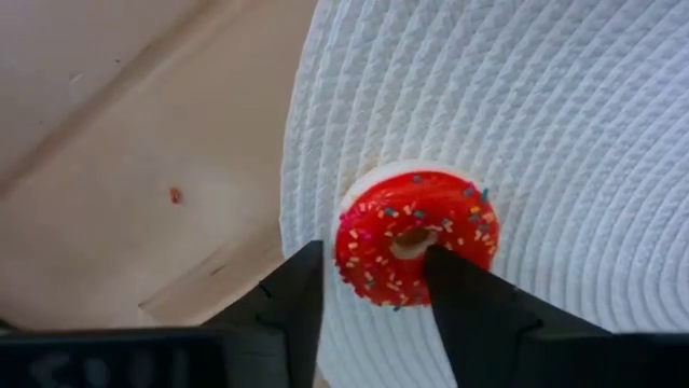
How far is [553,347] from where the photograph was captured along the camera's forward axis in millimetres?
52

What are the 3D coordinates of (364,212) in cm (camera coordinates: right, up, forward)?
(0.6, -0.5, 9.4)

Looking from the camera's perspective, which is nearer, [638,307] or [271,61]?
[271,61]

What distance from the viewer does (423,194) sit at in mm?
92

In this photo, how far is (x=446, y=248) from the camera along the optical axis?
0.098 m

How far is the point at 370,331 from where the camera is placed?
0.425ft

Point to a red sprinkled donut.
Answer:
(415, 237)

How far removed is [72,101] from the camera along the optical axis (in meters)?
0.095

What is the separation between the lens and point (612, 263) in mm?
118

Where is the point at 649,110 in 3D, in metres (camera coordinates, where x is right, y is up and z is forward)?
(0.084, 0.023, 0.095)

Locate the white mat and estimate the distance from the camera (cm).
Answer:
[561,140], 9.8 cm

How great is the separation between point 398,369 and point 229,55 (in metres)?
0.130

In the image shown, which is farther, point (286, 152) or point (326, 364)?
point (326, 364)

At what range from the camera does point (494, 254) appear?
0.366 ft

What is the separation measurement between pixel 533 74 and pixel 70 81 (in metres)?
0.121

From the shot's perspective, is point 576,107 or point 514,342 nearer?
point 514,342

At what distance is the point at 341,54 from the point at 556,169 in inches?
2.78

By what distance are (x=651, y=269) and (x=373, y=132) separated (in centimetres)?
11.2

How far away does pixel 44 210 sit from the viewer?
0.109 metres
